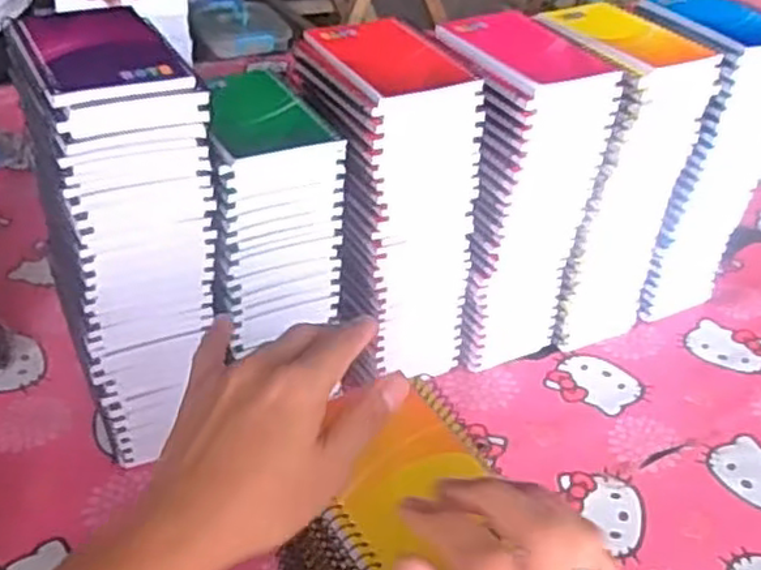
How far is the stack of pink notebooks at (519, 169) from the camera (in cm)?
71.7
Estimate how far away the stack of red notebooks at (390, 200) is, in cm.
69.6
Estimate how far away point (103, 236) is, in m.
0.560
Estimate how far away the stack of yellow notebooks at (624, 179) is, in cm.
75.6
